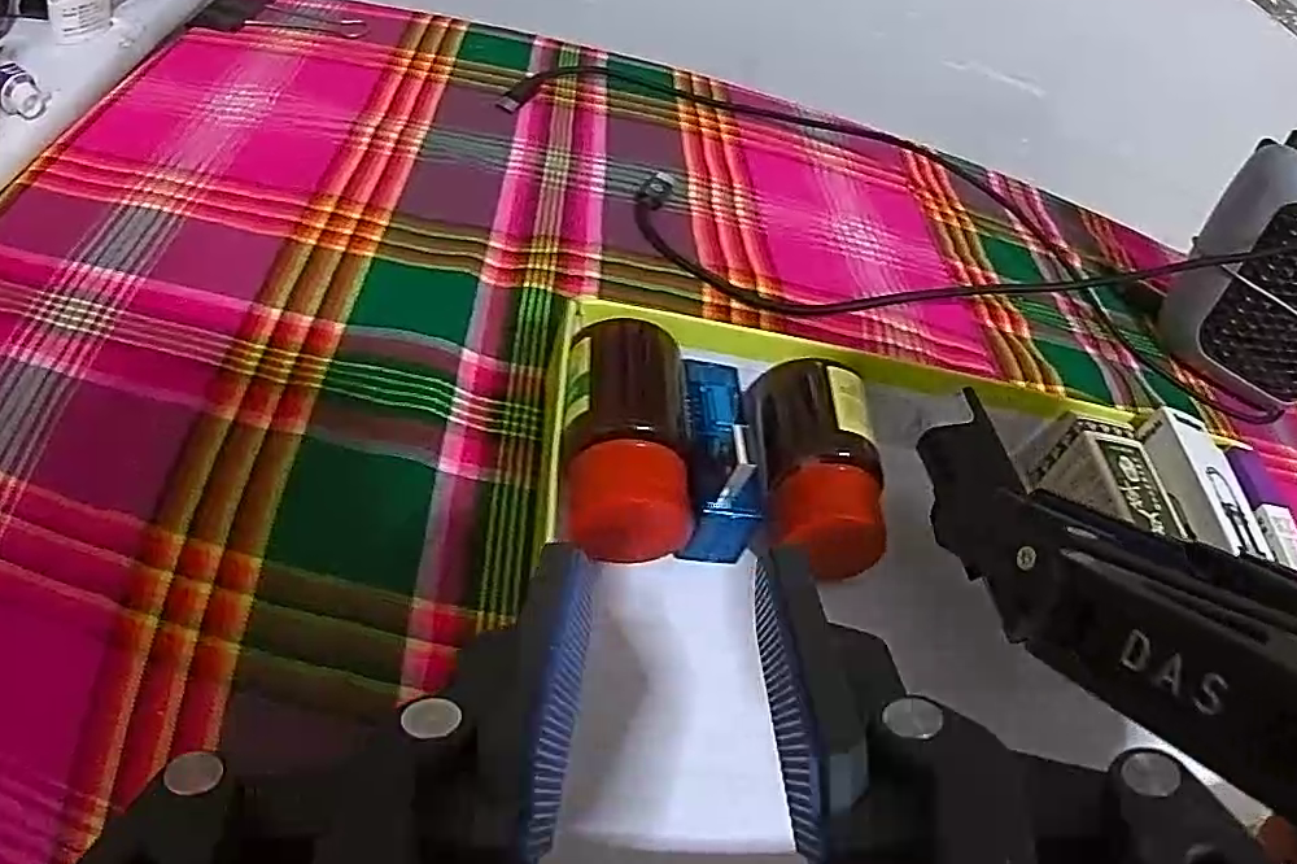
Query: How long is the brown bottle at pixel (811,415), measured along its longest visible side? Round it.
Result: approximately 6 centimetres
